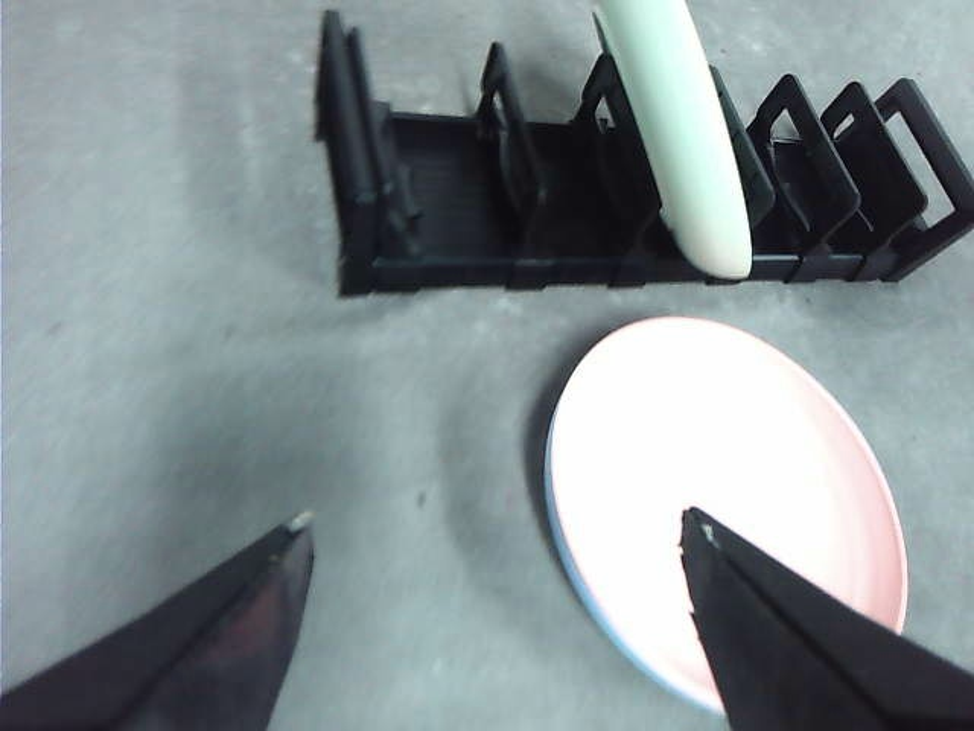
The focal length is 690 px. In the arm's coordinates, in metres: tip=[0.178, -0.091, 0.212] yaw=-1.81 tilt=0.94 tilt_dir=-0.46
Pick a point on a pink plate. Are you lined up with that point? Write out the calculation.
Pink plate: at (731, 488)
Spot straight below the gripper: (369, 681)
Error right in the picture ≈ 0.186 m
Error up in the picture ≈ 0.101 m
Picture right, in the arm's axes = (cos(yaw), sin(yaw)) = (cos(-1.81), sin(-1.81)) = (-0.237, -0.972)
Picture up, in the arm's axes = (-sin(yaw), cos(yaw)) = (0.972, -0.237)
Move = error right × picture right + error up × picture up = 0.186 × (-0.237, -0.972) + 0.101 × (0.972, -0.237) = (0.054, -0.205) m
Target = tip + move = (0.178, -0.091) + (0.054, -0.205) = (0.232, -0.296) m
Length of the move = √(0.054² + (-0.205)²) = 0.212 m
Lined up (within 0.02 m)? 0.212 ≥ 0.02, so no
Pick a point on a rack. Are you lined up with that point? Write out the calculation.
Rack: at (609, 198)
Spot straight below the gripper: (369, 681)
Error right in the picture ≈ 0.112 m
Error up in the picture ≈ 0.258 m
Picture right, in the arm's axes = (cos(yaw), sin(yaw)) = (cos(-1.81), sin(-1.81)) = (-0.237, -0.972)
Picture up, in the arm's axes = (-sin(yaw), cos(yaw)) = (0.972, -0.237)
Move = error right × picture right + error up × picture up = 0.112 × (-0.237, -0.972) + 0.258 × (0.972, -0.237) = (0.224, -0.170) m
Target = tip + move = (0.178, -0.091) + (0.224, -0.170) = (0.402, -0.261) m
Length of the move = √(0.224² + (-0.170)²) = 0.281 m
Lined up (within 0.02 m)? 0.281 ≥ 0.02, so no
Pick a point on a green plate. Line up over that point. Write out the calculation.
Green plate: at (676, 131)
Spot straight below the gripper: (369, 681)
Error right in the picture ≈ 0.093 m
Error up in the picture ≈ 0.198 m
Picture right, in the arm's axes = (cos(yaw), sin(yaw)) = (cos(-1.81), sin(-1.81)) = (-0.237, -0.972)
Picture up, in the arm's axes = (-sin(yaw), cos(yaw)) = (0.972, -0.237)
Move = error right × picture right + error up × picture up = 0.093 × (-0.237, -0.972) + 0.198 × (0.972, -0.237) = (0.170, -0.137) m
Target = tip + move = (0.178, -0.091) + (0.170, -0.137) = (0.348, -0.228) m
Length of the move = √(0.170² + (-0.137)²) = 0.218 m
Lined up before moving (within 0.02 m)? 0.218 ≥ 0.02, so no
